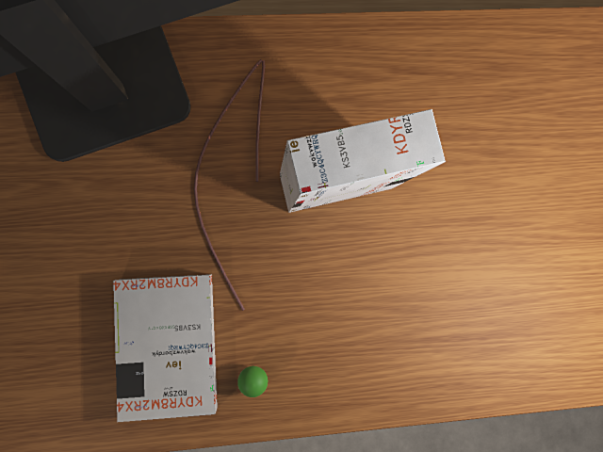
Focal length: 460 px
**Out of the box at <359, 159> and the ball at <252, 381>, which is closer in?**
The box

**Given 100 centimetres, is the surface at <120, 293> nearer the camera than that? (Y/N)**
Y

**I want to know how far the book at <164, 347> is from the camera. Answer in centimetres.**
64.5 centimetres

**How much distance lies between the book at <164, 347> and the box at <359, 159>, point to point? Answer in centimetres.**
38.0 centimetres

